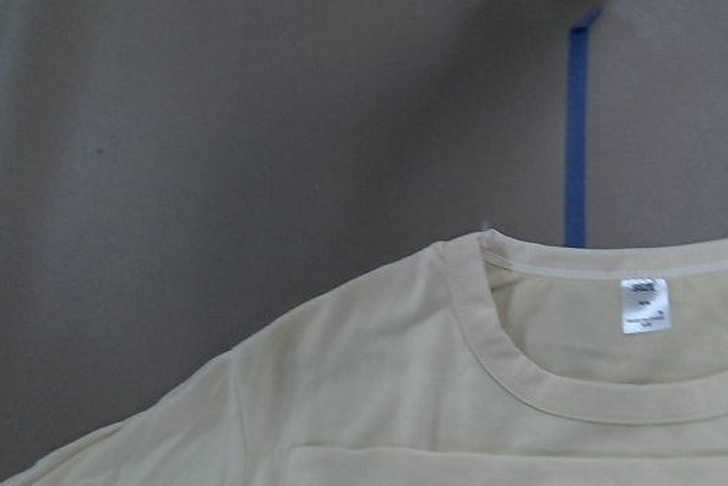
I'm about to grab the small white neck tag. How wide is it (inches)? Tell me briefly.
About 0.8 inches across.
